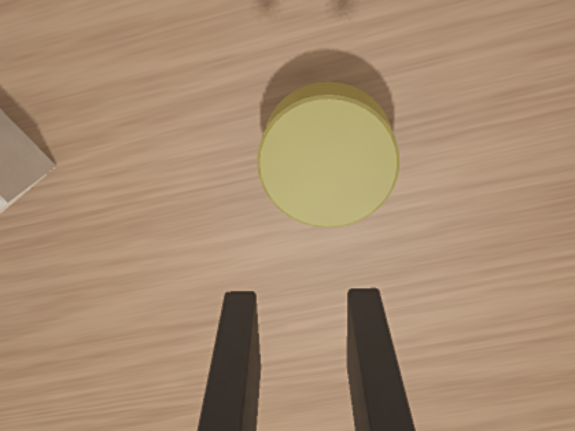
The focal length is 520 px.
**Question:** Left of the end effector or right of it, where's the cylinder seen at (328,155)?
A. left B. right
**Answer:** B.

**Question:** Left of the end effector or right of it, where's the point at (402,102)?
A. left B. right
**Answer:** B.

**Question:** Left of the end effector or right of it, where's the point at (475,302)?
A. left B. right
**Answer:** B.

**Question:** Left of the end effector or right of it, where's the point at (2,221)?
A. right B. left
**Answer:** B.

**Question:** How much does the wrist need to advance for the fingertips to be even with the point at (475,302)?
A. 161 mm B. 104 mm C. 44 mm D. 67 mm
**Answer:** B.

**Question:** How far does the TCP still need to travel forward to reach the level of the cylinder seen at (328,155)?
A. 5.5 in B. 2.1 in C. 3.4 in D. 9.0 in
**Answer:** C.

